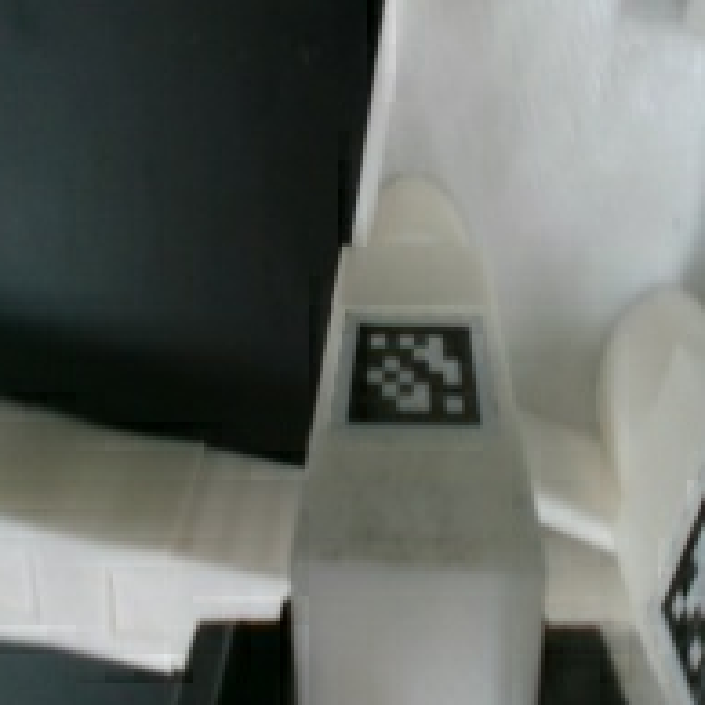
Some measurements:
Q: For the log: distance between point (245, 274) and point (390, 168), in meters?
A: roughly 0.043 meters
Q: From where this photo was taken, how far away is point (514, 285), in meters?
A: The depth is 0.154 meters.
Q: Depth to point (510, 252), please. Use meters.
A: I'd say 0.151 meters.
Q: How far away does point (390, 168) sit from the point where this was shot, in meters?
A: 0.148 meters, roughly.
Q: is point (183, 354) closer than 0.3 meters to the camera
A: Yep
